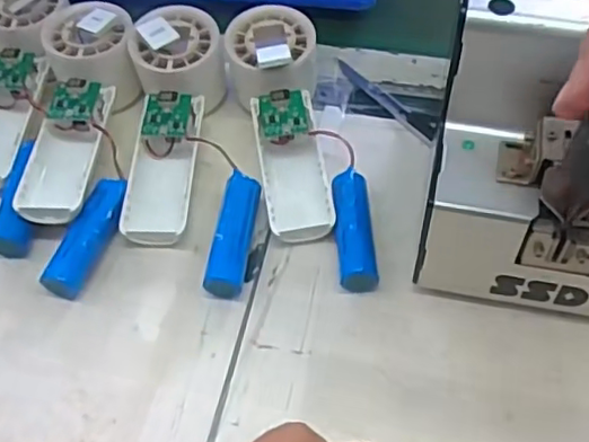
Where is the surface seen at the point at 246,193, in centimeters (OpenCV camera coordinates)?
(-2.8, -1.6, 39.8)

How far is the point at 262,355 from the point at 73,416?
0.097 meters

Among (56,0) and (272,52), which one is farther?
(56,0)

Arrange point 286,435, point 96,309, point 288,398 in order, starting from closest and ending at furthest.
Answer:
1. point 286,435
2. point 288,398
3. point 96,309

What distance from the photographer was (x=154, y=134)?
419 mm

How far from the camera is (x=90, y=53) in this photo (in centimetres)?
43.4

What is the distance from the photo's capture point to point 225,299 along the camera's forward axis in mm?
379

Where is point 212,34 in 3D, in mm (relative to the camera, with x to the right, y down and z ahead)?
(-52, -120, 438)

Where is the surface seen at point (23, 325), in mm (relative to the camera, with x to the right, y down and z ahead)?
(-146, 56, 377)

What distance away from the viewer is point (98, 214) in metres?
0.393

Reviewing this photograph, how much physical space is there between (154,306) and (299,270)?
0.272 feet

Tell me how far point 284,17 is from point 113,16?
0.359 feet

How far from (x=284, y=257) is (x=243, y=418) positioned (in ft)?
0.318

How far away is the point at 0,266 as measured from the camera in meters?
0.399

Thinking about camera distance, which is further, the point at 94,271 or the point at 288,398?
the point at 94,271

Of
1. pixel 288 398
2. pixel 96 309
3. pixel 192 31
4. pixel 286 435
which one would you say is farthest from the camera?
pixel 192 31

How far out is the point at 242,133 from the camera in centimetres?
46.4

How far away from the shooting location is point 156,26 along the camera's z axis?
16.88 inches

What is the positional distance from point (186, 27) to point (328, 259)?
0.174 m

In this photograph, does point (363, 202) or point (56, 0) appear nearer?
point (363, 202)

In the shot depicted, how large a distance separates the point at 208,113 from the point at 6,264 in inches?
6.15

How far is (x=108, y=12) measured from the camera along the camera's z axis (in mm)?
441

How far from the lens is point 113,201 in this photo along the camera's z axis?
402 mm
